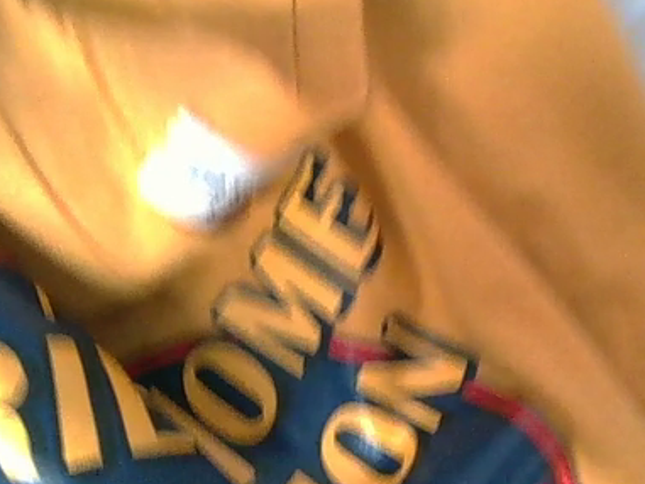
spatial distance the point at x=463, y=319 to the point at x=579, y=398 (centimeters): 3.1
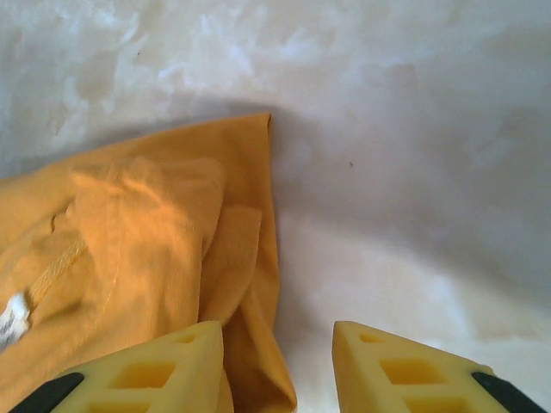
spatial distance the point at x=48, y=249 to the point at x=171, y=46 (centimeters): 13.0
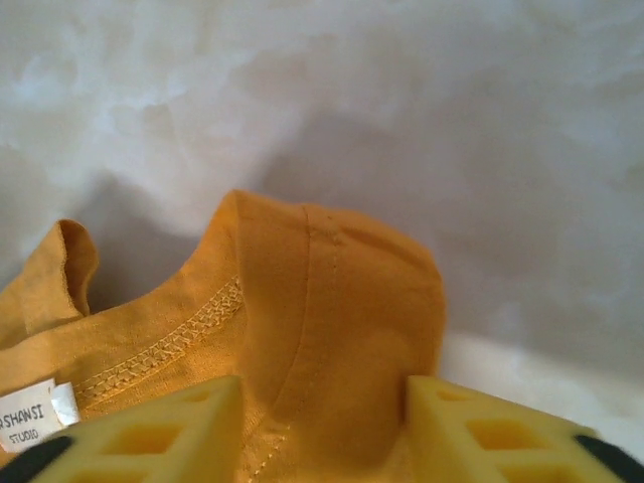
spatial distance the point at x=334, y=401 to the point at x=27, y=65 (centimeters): 15.9
